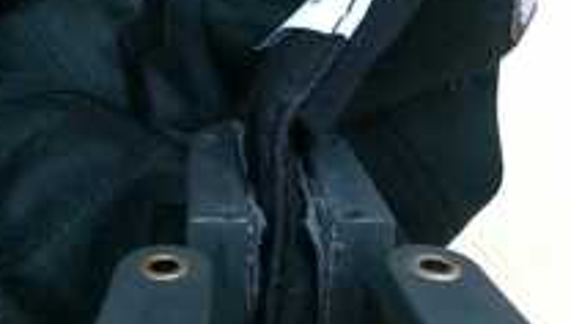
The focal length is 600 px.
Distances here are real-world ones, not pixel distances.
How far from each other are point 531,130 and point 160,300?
0.676 feet

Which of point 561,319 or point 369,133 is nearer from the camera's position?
point 369,133

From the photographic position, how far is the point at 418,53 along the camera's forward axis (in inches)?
4.09

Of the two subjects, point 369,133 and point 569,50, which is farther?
point 569,50

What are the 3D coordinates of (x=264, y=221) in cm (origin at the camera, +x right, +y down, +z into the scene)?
(-0.3, 0.8, 8.5)

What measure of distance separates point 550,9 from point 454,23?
22.2cm

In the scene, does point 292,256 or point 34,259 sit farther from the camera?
point 34,259

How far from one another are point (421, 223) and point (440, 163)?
0.015 metres

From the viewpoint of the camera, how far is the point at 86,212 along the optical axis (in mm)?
141

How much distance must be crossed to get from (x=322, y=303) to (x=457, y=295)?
0.020 meters

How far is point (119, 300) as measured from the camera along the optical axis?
0.063m

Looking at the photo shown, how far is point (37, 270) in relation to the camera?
13.8cm

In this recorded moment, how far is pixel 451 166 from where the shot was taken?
0.132 meters

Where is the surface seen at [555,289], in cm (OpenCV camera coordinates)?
(8.1, 3.9, 19.4)

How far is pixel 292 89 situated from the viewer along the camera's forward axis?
8.3 cm

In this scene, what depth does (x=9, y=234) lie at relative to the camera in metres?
0.142

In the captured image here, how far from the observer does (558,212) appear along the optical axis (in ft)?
0.705
